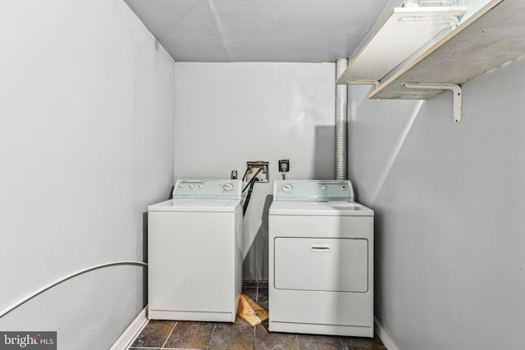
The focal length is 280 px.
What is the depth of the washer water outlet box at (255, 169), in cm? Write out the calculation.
Edge pixels: (245, 173), (269, 172)
Real size ≈ 22.8 cm
Size in pixels = sqrt((269 - 245)^2 + (173 - 172)^2) = 24 px
Distance from the camera = focal length * real size / size in pixels = 280 * 22.8 / 24 = 266.0 cm
